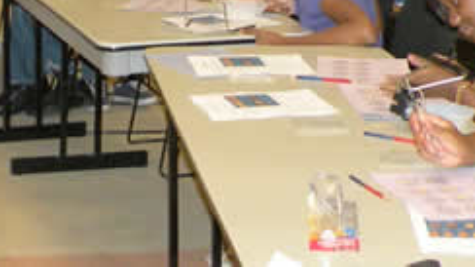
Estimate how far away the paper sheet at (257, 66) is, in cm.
357.7
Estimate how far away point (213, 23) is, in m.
4.145
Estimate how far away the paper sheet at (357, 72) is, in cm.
350.8
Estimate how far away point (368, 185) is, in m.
2.579
